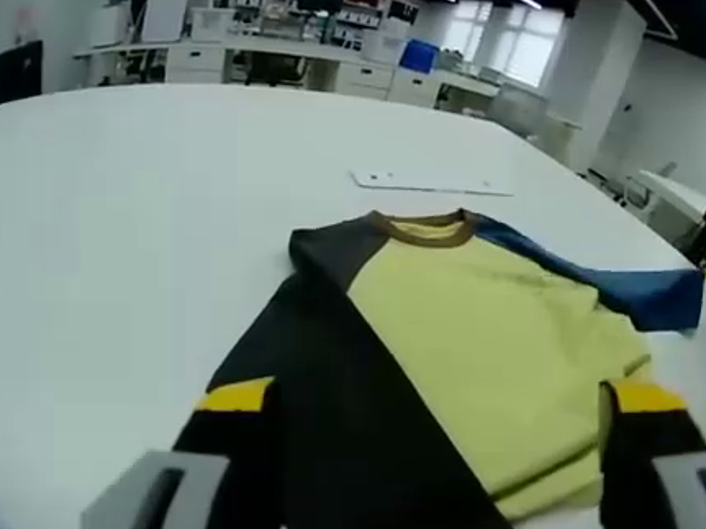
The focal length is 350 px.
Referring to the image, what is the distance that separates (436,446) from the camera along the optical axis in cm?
17.6

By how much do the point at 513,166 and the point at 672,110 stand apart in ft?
16.068

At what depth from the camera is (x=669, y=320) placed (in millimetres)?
316

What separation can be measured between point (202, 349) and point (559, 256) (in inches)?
17.63

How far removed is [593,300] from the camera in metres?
0.316

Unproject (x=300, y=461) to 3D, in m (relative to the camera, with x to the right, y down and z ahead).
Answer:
(-0.036, 0.110, 0.173)

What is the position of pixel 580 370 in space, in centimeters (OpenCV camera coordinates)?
(19.2, 9.9, 24.4)

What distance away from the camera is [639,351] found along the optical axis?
0.734 feet

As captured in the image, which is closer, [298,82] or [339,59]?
[339,59]

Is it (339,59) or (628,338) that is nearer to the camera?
(628,338)

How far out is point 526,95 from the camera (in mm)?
2230

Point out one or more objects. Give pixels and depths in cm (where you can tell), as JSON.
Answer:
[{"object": "white table", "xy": [94, 231]}, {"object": "thin white strip", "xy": [433, 182], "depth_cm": 53.6}, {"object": "blue sleeve", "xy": [618, 285], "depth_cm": 34.7}]

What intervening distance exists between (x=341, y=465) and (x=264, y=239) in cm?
23.1

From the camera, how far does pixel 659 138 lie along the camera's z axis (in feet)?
10.403

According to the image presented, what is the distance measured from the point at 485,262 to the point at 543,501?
0.269 meters

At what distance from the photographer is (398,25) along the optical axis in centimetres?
209.2

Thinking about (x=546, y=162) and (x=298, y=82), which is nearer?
(x=546, y=162)

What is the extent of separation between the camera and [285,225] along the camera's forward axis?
36.6 centimetres
